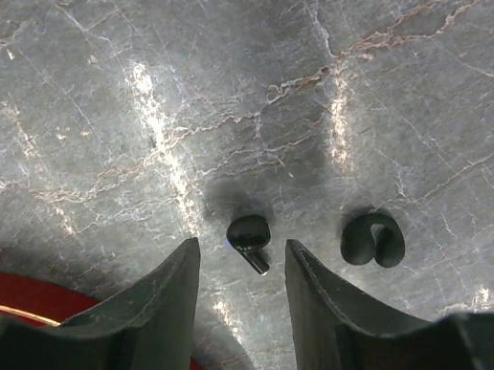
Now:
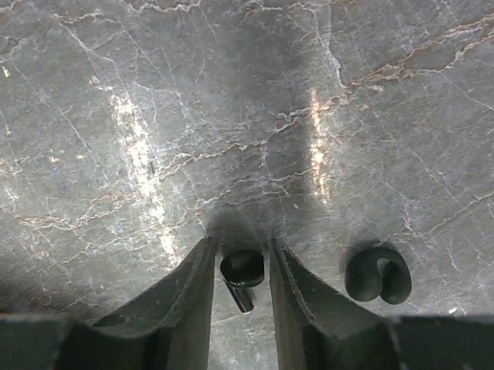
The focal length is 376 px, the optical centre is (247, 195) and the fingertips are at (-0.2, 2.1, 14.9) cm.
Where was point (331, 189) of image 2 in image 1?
[325, 158]
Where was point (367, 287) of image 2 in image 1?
[361, 251]
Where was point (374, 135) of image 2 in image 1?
[365, 103]
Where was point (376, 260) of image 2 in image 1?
[370, 226]
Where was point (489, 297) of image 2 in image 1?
[484, 260]
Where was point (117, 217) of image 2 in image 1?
[123, 189]
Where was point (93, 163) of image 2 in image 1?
[97, 139]
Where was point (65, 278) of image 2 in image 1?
[79, 247]
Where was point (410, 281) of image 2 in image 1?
[404, 245]
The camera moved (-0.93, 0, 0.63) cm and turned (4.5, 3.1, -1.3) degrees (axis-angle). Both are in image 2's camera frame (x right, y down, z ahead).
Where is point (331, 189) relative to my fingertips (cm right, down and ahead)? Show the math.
Same point in image 1: (325, 158)
Lens distortion: small
Corrected for the turn = (325, 158) rotated by (-4.5, -3.1, 1.3) degrees = (304, 189)
Disparity in x = 304 - 331 = -27 px
Pixels from centre = 304 - 247 = 57 px
Depth = (focal length * move right - pixels from centre * move ahead) / disparity = (376 * (-0.93) - 57 * 0.63) / (-27) = (-349.68 - 35.91) / (-27) = -385.59 / (-27) = 14.3 cm
Right of the camera = (x - centre x) * depth / focal length = (331 - 247) * 14.3 / 376 = 3.2 cm
Down from the camera = (y - centre y) * depth / focal length = (189 - 195) * 14.3 / 376 = -0.2 cm
From the fingertips = (right, down, depth) - fingertips = (3.2, -0.2, 14.3) - (-0.2, 2.1, 14.9) = (3.4, -2.3, -0.6) cm
Is that point where the fingertips would close? no
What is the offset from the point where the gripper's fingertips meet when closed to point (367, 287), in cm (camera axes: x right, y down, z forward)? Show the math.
Same point in image 1: (361, 251)
Lens distortion: small
Corrected for the turn = (361, 251) rotated by (-4.5, -3.1, 1.3) degrees = (339, 283)
Disparity in x = 339 - 367 = -28 px
Pixels from centre = 339 - 247 = 92 px
Depth = (focal length * move right - pixels from centre * move ahead) / disparity = (376 * (-0.93) - 92 * 0.63) / (-28) = (-349.68 - 57.96) / (-28) = -407.64 / (-28) = 14.6 cm
Right of the camera = (x - centre x) * depth / focal length = (367 - 247) * 14.6 / 376 = 4.7 cm
Down from the camera = (y - centre y) * depth / focal length = (287 - 195) * 14.6 / 376 = 3.6 cm
From the fingertips = (right, down, depth) - fingertips = (4.7, 3.6, 14.6) - (-0.2, 2.1, 14.9) = (4.9, 1.5, -0.3) cm
Is that point where the fingertips would close? maybe
